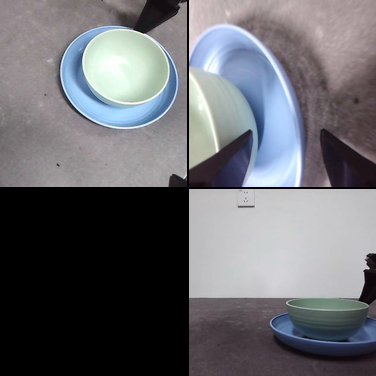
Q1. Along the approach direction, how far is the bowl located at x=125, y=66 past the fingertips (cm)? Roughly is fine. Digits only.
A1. 33

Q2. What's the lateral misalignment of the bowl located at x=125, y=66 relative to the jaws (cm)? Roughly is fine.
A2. right 8

